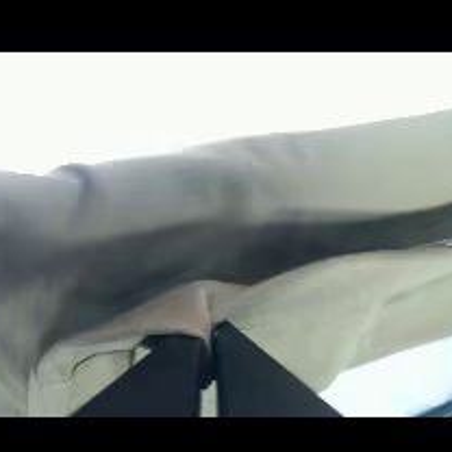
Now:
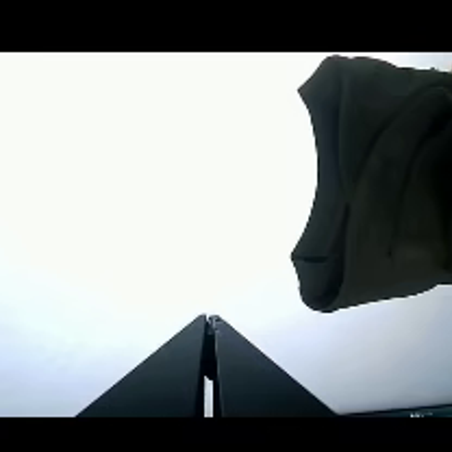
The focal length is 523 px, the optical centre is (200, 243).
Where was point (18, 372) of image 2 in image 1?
out of view
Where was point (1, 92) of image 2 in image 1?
out of view
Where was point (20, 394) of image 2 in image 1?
out of view
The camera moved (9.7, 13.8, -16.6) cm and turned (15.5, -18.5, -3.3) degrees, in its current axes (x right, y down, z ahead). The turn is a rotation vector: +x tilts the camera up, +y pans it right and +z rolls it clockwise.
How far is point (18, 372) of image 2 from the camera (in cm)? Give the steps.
Match in image 1: out of view, so can't triangulate
Depth by eye: about 42.8 cm
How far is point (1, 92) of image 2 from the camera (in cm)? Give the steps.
Match in image 1: out of view, so can't triangulate
Depth by eye: about 35.9 cm
